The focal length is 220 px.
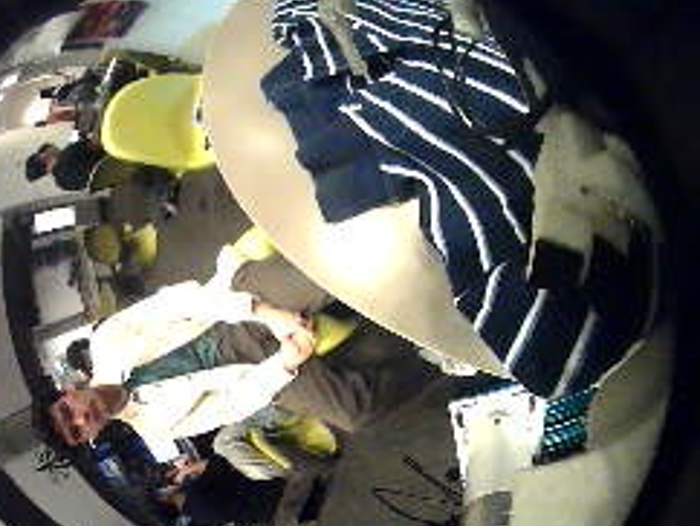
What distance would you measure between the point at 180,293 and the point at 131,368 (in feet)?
0.91

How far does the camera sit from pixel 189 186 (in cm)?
154.2

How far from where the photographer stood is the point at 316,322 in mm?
665

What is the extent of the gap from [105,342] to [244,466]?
0.96 metres

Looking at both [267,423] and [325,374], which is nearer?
[325,374]

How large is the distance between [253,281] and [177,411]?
0.46 meters

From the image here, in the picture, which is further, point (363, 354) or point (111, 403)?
point (363, 354)

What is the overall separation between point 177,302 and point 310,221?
554 mm

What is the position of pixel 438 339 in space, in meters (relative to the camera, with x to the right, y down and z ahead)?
(0.093, 0.072, 0.212)

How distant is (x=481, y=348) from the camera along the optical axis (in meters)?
0.20

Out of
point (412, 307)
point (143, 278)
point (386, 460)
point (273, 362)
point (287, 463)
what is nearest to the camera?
point (412, 307)

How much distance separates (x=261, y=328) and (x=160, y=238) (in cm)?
221.6

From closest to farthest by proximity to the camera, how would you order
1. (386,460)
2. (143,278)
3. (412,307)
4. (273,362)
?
(412,307) < (273,362) < (386,460) < (143,278)

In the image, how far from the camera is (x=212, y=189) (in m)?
1.44

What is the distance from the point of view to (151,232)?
1866 mm

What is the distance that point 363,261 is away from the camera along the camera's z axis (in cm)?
23.7

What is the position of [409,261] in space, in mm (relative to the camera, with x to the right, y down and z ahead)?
(58, -3, 220)

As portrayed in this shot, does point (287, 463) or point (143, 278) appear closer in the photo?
point (287, 463)

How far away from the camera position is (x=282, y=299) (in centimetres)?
56.3

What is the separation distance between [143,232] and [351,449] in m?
3.02

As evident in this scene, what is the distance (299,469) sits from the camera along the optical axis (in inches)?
30.46

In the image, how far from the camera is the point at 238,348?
0.58 metres

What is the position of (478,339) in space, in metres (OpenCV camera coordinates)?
(0.131, 0.066, 0.198)
